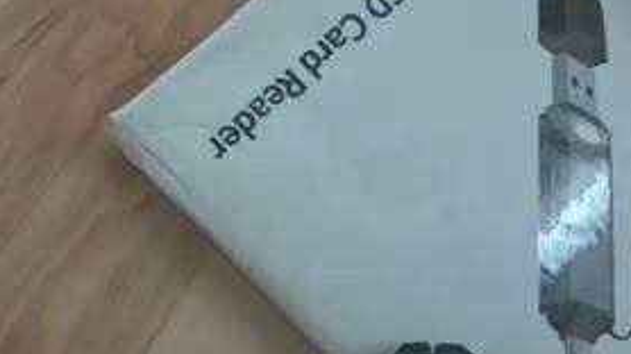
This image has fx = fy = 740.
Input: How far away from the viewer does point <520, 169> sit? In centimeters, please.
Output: Approx. 11.2 cm.
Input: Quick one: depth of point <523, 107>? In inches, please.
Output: Approx. 4.5 in.
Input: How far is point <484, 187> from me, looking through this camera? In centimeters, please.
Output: Approx. 11.0 cm.
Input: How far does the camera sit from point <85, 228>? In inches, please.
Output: Approx. 4.0 in.
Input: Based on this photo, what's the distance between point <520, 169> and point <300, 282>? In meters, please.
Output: Approx. 0.039 m.
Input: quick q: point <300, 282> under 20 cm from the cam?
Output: Yes.
